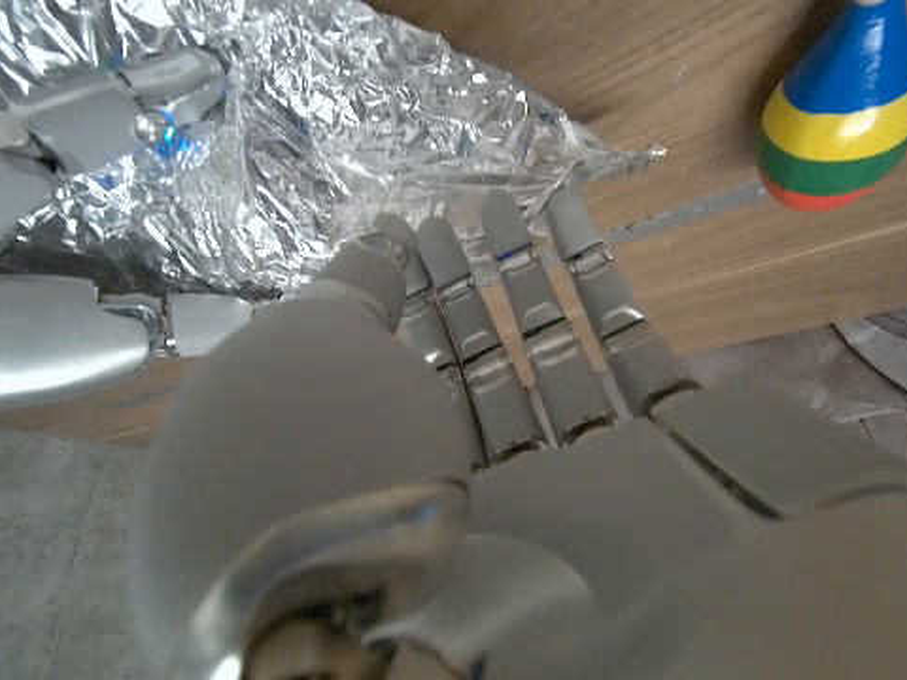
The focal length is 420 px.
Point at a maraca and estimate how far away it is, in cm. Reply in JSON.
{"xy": [845, 104], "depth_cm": 16.3}
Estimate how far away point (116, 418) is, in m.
0.596
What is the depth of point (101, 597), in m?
0.680
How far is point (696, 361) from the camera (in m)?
0.493
